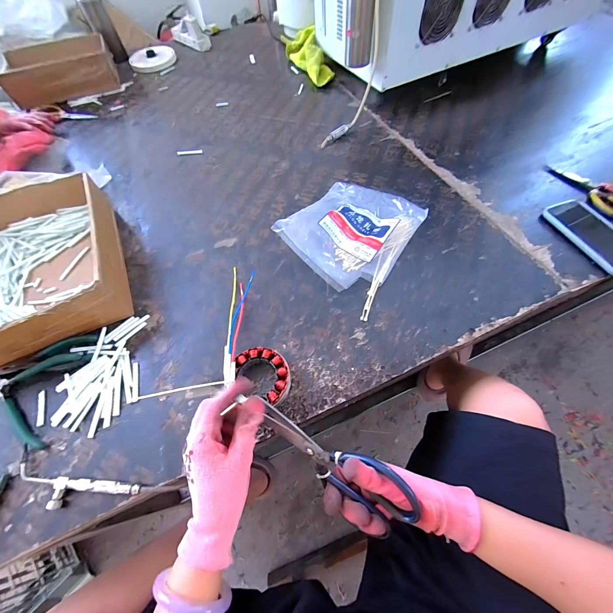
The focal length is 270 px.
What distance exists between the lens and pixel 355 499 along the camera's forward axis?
303mm

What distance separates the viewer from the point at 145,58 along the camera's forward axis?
96.2 centimetres

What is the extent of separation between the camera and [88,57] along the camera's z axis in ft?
2.725

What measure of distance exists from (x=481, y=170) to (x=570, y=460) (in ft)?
2.821

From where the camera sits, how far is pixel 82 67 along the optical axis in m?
0.830

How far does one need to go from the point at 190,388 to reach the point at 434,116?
864 millimetres

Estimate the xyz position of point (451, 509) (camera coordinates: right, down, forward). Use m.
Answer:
(0.144, 0.200, 0.271)

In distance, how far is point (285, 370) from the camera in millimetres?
372

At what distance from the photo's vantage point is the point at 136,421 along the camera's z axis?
378 millimetres

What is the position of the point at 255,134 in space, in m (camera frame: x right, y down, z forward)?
(-0.137, -0.460, 0.734)

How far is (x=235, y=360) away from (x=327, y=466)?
0.179m

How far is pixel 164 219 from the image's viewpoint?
579mm

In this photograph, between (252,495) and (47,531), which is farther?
(252,495)

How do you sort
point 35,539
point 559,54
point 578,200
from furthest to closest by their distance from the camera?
point 559,54, point 578,200, point 35,539

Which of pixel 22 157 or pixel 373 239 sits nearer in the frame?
pixel 373 239

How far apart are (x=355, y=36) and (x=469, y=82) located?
0.400 metres

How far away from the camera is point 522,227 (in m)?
0.515

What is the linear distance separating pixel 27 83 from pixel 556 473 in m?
1.448

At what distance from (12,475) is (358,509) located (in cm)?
43.2

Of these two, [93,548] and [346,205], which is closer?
[346,205]

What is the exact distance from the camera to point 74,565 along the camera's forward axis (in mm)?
662

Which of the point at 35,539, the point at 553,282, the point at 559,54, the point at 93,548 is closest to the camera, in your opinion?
the point at 35,539

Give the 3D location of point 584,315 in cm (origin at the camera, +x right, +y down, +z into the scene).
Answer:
(99.1, 3.0, 97.7)
